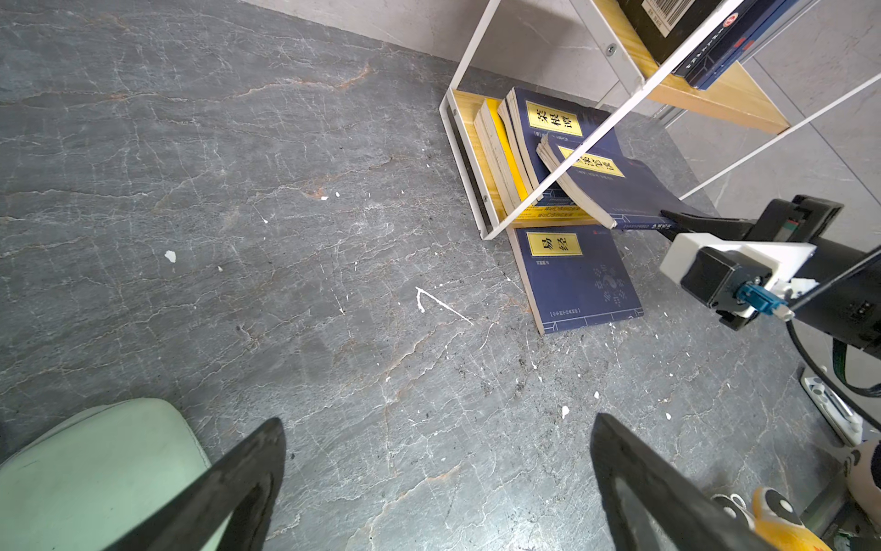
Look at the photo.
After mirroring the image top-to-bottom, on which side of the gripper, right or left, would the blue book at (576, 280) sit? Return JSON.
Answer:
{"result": "right"}
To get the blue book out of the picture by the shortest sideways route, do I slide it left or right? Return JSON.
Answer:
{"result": "right"}
